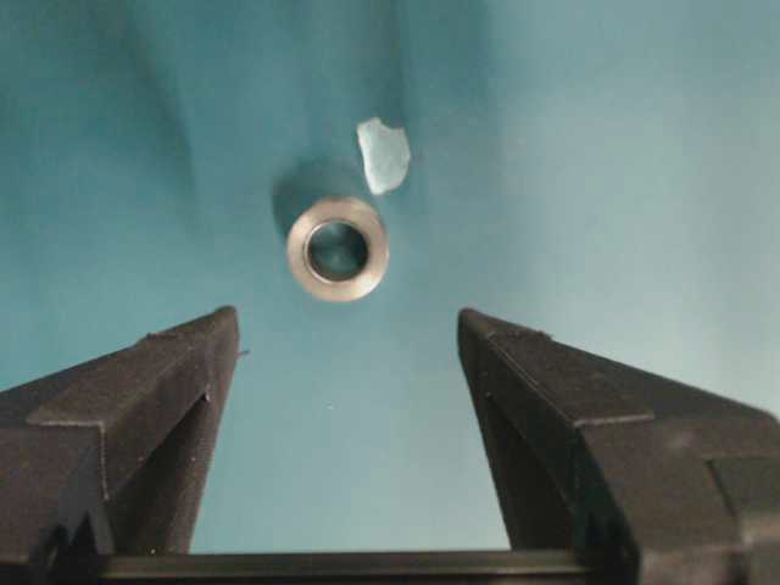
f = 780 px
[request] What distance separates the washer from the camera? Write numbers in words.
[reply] Nineteen centimetres.
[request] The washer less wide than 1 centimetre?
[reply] No.
